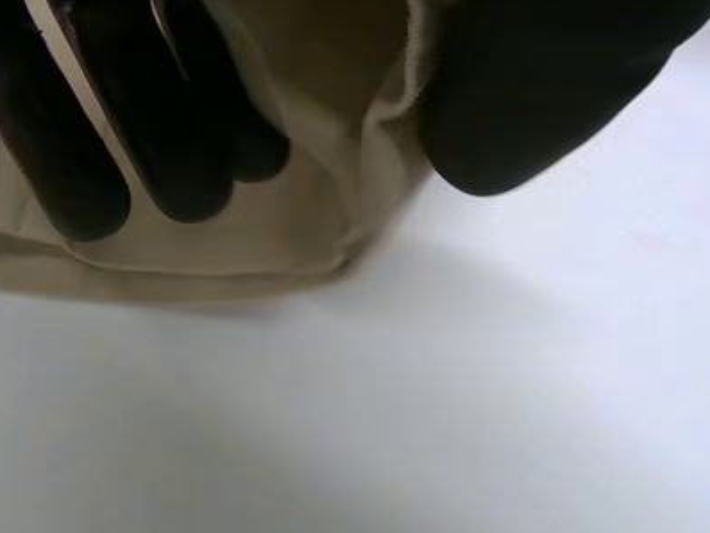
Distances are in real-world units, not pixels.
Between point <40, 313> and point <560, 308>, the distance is 15 cm.
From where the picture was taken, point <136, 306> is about 20 cm away.
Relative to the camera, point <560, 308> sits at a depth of 20 cm.
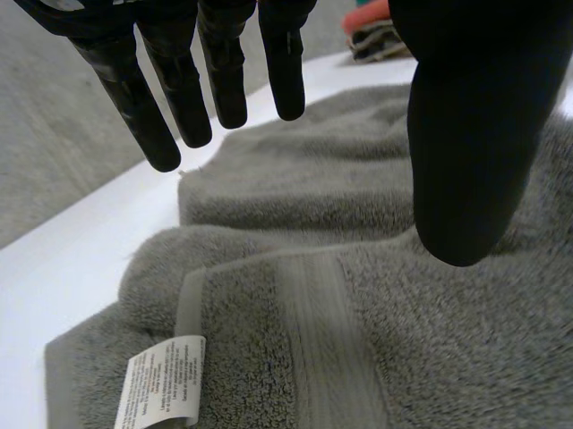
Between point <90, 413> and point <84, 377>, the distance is 3 cm.
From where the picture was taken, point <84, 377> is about 22 cm away.
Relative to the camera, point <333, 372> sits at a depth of 17 cm.
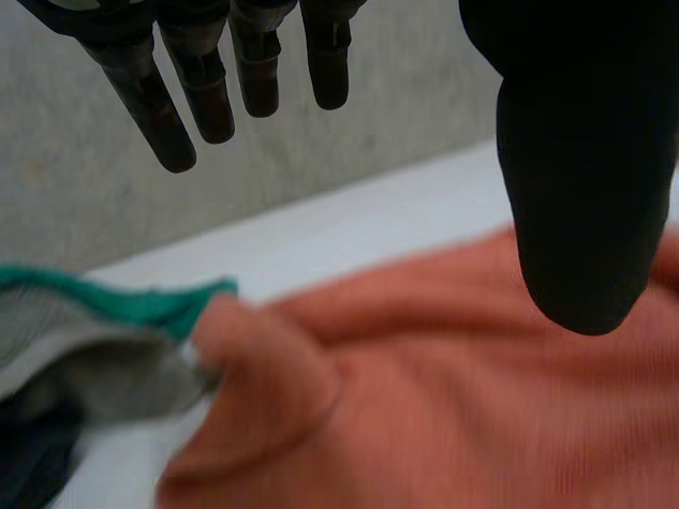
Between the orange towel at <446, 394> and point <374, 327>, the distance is 7 cm.
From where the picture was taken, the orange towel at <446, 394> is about 25 cm away.
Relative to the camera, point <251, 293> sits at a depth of 45 cm.
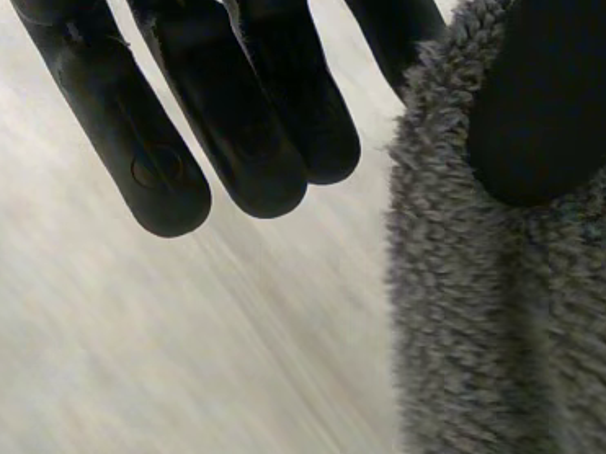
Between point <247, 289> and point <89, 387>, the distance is 15 cm.
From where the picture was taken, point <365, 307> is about 58 cm away.
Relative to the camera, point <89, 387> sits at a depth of 52 cm.
